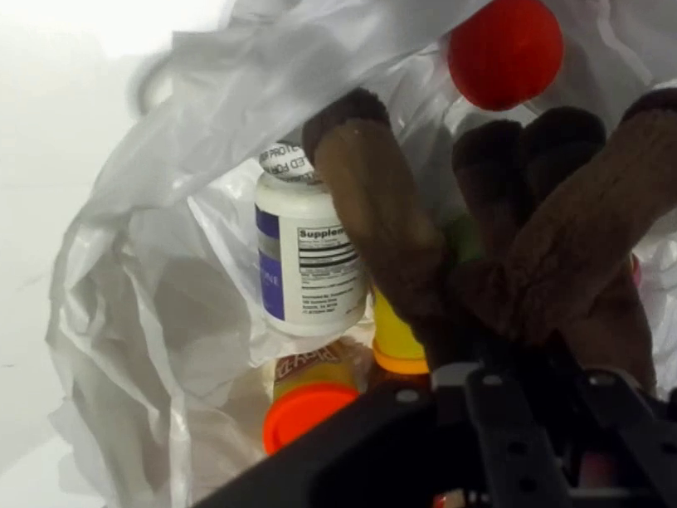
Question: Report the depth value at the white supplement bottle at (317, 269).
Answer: The camera is 24.7 cm from the white supplement bottle at (317, 269).

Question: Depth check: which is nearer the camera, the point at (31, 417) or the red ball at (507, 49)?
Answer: Looks like the red ball at (507, 49).

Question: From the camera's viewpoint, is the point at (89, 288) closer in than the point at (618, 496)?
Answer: No

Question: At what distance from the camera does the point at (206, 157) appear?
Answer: Roughly 17.8 cm.

